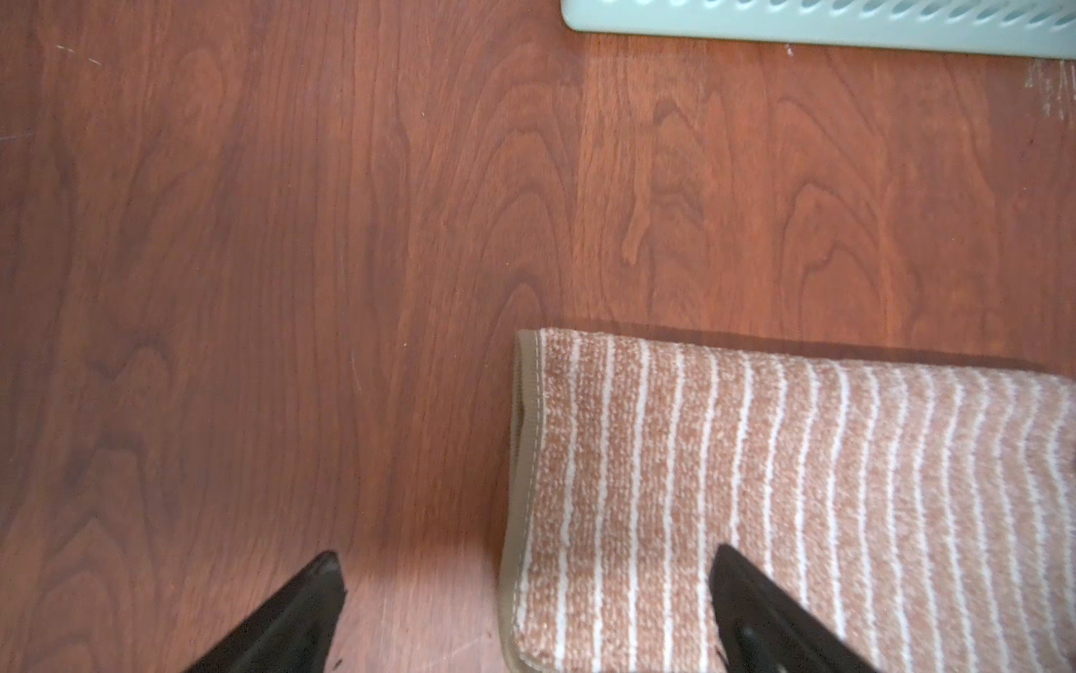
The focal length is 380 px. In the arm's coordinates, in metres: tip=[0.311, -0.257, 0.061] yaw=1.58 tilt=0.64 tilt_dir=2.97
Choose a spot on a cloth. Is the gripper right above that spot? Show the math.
Cloth: pixel (815, 495)
Where the gripper would land: (515, 511)
Offset right in the image ~ 0.119 m
Offset up in the image ~ 0.003 m
Image right, in the arm's axes = (cos(yaw), sin(yaw)) = (cos(1.58), sin(1.58)) = (-0.009, 1.000)
Image up, in the arm's axes = (-sin(yaw), cos(yaw)) = (-1.000, -0.009)
Move = offset right * image right + offset up * image up = 0.119 * (-0.009, 1.000) + 0.003 * (-1.000, -0.009) = (-0.004, 0.119) m
Target = tip + move = (0.311, -0.257) + (-0.004, 0.119) = (0.307, -0.138) m
Length of the move = sqrt((-0.004)**2 + 0.119**2) = 0.119 m
Lined up (within 0.02 m)? 0.119 >= 0.02, so no
